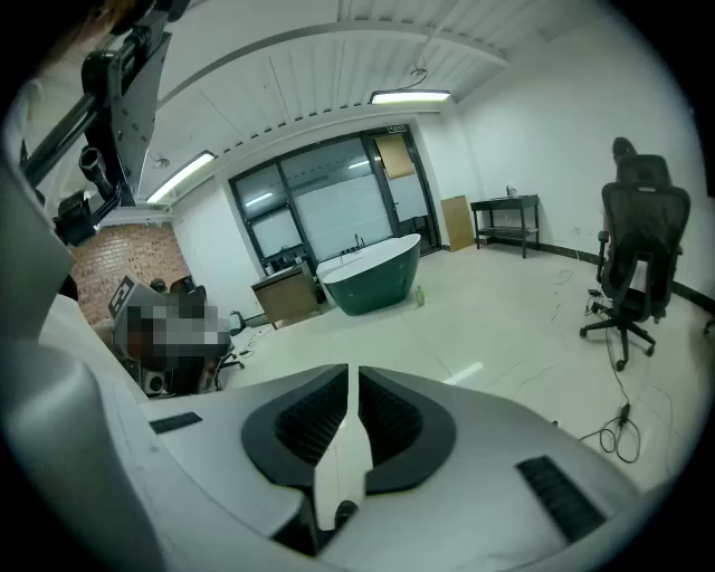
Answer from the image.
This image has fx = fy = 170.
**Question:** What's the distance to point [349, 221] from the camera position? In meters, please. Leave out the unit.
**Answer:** 2.845

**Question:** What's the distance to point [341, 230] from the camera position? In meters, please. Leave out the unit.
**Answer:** 2.872

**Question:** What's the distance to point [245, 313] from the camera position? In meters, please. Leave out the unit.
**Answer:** 2.754

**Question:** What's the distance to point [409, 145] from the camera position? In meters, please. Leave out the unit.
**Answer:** 2.497

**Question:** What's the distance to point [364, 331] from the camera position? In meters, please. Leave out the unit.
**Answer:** 1.645

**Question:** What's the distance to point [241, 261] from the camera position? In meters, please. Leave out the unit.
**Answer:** 2.478

